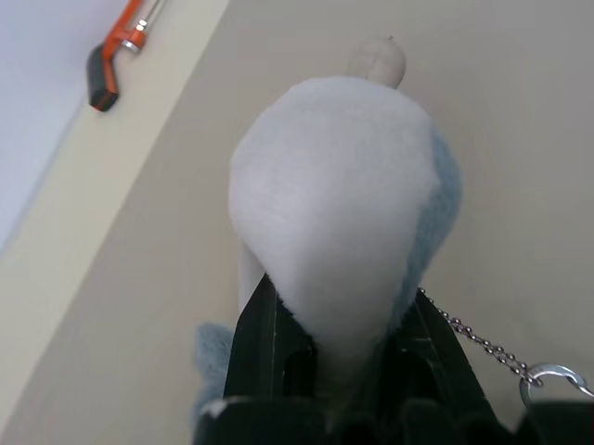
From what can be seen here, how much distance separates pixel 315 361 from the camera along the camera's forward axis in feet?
0.205

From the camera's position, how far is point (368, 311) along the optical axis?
6.2 cm

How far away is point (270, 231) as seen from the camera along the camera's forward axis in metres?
0.063

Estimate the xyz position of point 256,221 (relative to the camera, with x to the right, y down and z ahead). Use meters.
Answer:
(-0.007, -0.001, 0.065)

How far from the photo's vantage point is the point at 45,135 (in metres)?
0.391

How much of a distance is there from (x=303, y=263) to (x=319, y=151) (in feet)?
0.062

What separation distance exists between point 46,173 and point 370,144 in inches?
18.00

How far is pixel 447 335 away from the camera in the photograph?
6.4 centimetres

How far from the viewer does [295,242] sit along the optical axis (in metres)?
0.060

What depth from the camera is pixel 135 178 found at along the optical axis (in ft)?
1.021

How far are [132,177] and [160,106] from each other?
2.70 inches

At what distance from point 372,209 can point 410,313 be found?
0.86 inches

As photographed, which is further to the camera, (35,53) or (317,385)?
(35,53)

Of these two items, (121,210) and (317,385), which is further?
(121,210)

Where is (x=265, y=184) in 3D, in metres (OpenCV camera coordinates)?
(-0.005, -0.007, 0.063)

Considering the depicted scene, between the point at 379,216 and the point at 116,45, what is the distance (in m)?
0.415

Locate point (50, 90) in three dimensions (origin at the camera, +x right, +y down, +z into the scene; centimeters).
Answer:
(-25.8, -14.1, 37.9)

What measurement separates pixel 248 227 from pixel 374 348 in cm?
3.1

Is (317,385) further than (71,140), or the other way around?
(71,140)

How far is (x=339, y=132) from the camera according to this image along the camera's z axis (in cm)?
6.2

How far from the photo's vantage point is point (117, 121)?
1.186ft
